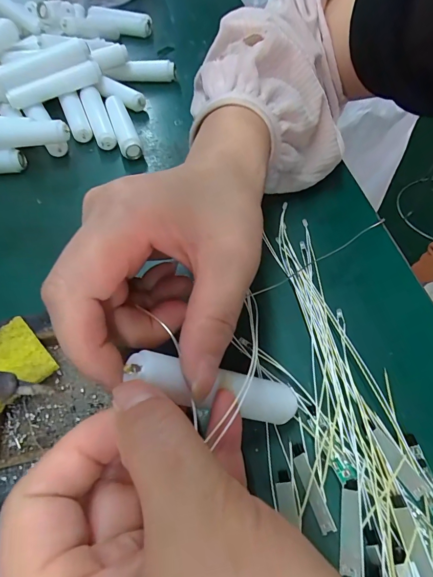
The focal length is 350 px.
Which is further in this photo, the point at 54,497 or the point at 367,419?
the point at 367,419

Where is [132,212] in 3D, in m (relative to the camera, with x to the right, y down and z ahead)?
(-0.030, -0.027, 0.127)

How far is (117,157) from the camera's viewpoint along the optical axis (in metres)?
0.32

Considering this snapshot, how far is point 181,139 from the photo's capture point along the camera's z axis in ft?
1.07

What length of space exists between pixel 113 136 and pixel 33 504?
29.3 cm

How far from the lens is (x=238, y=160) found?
180 mm

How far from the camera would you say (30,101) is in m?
0.34

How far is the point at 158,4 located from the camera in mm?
524

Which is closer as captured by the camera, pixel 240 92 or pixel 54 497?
pixel 54 497

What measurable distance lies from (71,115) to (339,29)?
240mm

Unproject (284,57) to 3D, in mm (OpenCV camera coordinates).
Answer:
(44, -151, 231)

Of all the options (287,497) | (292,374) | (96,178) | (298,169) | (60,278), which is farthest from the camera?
(96,178)

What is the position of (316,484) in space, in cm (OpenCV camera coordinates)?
(4.6, 9.0, 16.2)

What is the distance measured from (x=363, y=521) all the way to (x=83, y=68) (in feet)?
1.35

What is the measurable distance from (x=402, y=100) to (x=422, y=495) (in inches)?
9.65

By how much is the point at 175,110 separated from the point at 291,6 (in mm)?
138

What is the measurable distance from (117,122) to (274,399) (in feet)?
0.88

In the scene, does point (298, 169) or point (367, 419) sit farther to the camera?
point (298, 169)

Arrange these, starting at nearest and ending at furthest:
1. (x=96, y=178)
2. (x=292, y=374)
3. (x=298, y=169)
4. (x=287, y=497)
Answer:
(x=287, y=497), (x=292, y=374), (x=298, y=169), (x=96, y=178)

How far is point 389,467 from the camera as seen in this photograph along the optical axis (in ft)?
0.54

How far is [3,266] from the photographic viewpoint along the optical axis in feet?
0.84

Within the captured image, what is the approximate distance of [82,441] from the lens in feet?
0.37

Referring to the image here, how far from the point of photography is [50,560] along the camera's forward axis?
88 millimetres
